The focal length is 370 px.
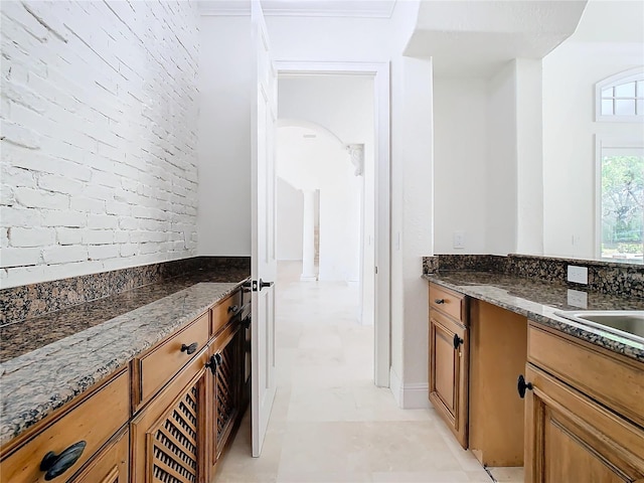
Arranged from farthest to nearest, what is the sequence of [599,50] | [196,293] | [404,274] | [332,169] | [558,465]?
[332,169]
[599,50]
[404,274]
[196,293]
[558,465]

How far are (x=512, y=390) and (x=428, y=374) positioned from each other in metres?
0.70

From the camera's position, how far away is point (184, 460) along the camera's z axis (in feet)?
4.25

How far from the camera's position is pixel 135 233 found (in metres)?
1.91

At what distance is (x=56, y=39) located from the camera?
130cm

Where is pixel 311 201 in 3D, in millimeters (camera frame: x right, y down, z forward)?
(-266, -1000, 9430)

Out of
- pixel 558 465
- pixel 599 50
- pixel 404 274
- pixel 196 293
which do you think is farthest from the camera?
pixel 599 50

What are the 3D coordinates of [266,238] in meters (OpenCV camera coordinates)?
(-0.33, -0.01, 2.21)

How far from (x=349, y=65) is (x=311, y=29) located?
14.9 inches

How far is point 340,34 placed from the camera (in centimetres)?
272

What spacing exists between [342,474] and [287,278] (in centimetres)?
780

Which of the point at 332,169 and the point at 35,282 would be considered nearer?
the point at 35,282

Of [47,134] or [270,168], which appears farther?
[270,168]

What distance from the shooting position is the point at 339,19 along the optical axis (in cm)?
271

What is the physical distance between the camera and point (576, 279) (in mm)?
1765

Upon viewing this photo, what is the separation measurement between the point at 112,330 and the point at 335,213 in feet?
26.4

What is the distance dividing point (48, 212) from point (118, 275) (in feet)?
1.61

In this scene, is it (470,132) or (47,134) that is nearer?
(47,134)

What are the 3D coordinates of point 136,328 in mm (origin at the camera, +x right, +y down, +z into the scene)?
(-517, 242, 1044)

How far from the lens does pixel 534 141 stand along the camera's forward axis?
2.37 metres

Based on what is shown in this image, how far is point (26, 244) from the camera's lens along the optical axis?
46.6 inches

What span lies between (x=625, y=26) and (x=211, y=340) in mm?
3714

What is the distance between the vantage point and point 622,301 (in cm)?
142
